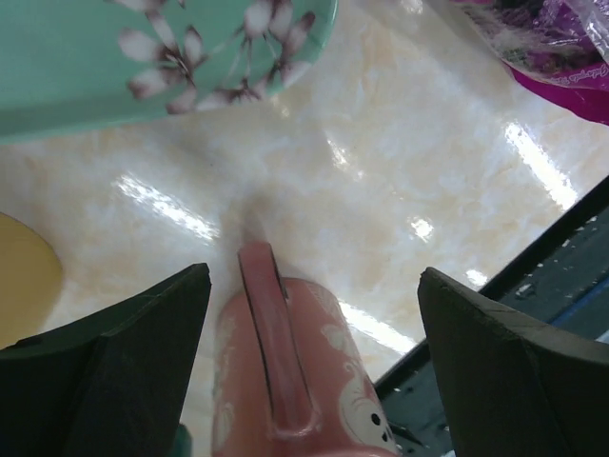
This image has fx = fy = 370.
Q: Depth order question: does the spot at (245,49) come after the spot at (261,226) going away from the camera? Return a boolean.
A: False
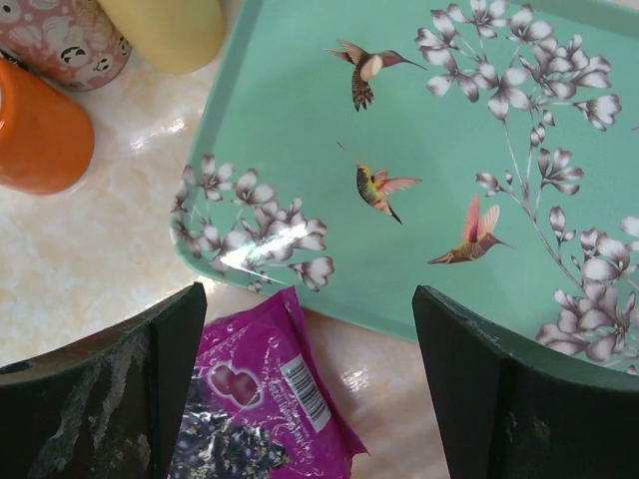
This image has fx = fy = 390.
Q: Depth order question: does the spot at (521,44) come after the spot at (279,322) going away from the camera? Return a boolean.
A: True
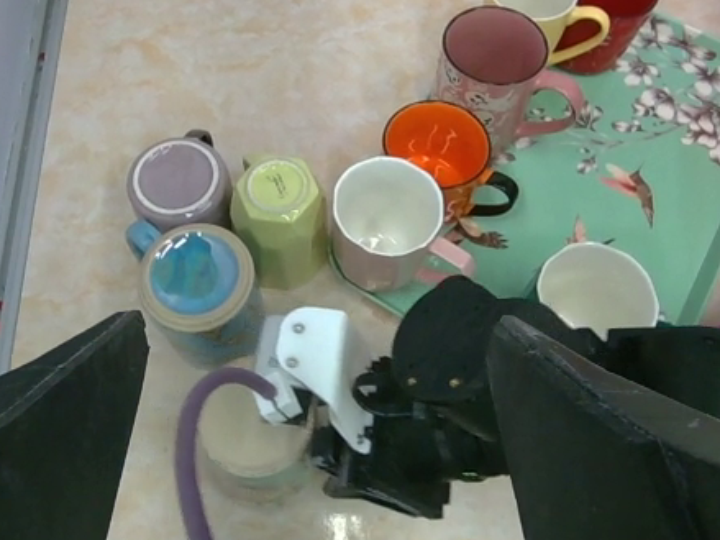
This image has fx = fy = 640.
Q: Depth order question: does the spot at (261,383) come after the spot at (561,434) going away from the camera? Return a boolean.
A: True
